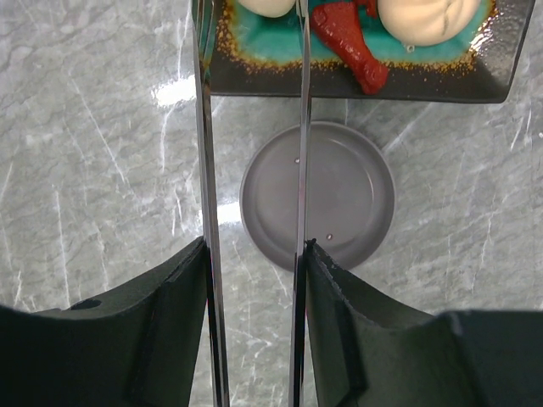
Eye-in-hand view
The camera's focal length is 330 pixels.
(1) Would a 21 centimetres advance of the TCP along its approach vector fall short of the square plate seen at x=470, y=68?
Solution: no
(2) If the hand keeps moving straight where it points, how far until the fingertips are level with the cream ball seen at x=422, y=23? Round it. Reply in plain English.
Solution: That'd be 12 centimetres.
(3) Exercise: find the lateral displacement from the fingertips to the cream ball seen at x=422, y=23. Round it. Reply in plain English.
Solution: Just about 9 centimetres to the right.
(4) How far should you strafe to line up with the square plate? Round it. Reply in plain English.
Solution: I'd say 14 centimetres to the right.
